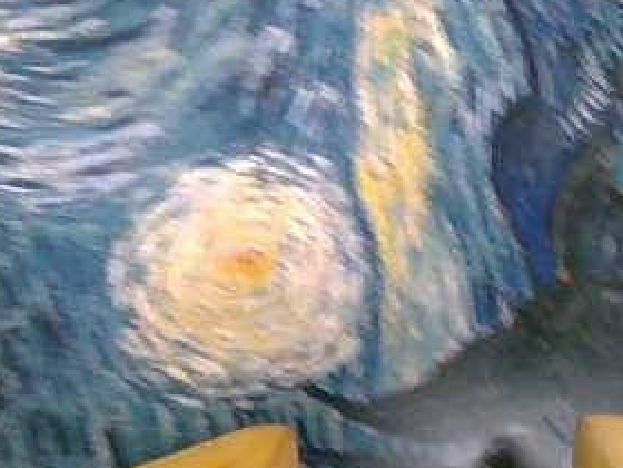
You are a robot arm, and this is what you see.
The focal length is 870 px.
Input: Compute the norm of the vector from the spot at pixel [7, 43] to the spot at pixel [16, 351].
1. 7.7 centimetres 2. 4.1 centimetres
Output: 2
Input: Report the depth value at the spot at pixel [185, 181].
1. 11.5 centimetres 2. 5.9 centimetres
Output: 1
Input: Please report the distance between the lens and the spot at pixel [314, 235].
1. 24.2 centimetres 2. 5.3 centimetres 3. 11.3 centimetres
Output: 3
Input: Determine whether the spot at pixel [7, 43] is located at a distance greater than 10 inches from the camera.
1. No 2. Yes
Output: 1
